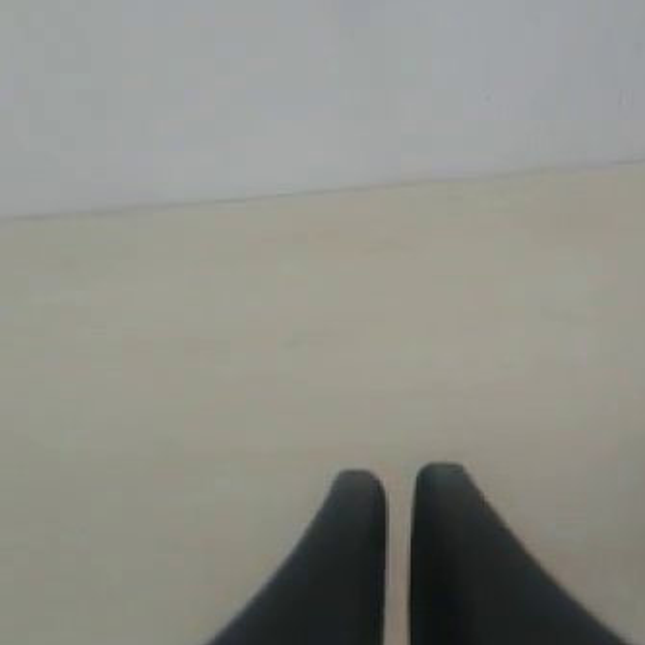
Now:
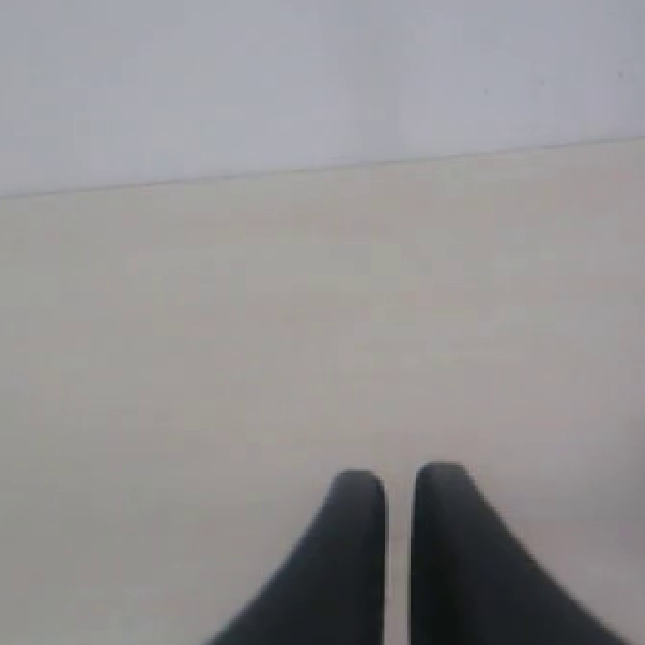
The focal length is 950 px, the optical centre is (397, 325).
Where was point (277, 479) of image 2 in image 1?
[281, 498]
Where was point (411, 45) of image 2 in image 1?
[416, 70]
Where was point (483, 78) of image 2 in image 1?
[486, 103]
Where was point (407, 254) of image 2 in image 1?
[411, 276]
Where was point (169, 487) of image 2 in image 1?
[173, 505]
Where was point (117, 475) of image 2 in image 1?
[121, 493]
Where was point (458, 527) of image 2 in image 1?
on the gripper
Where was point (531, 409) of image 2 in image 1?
[535, 430]
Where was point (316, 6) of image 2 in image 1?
[322, 32]
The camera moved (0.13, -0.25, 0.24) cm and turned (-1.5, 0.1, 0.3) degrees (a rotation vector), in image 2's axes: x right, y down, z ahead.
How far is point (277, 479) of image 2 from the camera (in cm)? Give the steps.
In image 1: (281, 498)
Lens distortion: small
Corrected for the turn = (281, 498) rotated by (1.5, -0.1, -0.3) degrees = (281, 473)
Disparity in y = 473 - 479 = -6 px, too small to triangulate
Estimated depth ≈ 39.7 cm
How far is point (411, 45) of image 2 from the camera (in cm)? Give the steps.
In image 1: (416, 70)
Lens distortion: small
Corrected for the turn = (416, 70) rotated by (1.5, -0.1, -0.3) degrees = (413, 43)
Disparity in x = 413 - 411 = 2 px, too small to triangulate
Estimated depth ≈ 62.4 cm
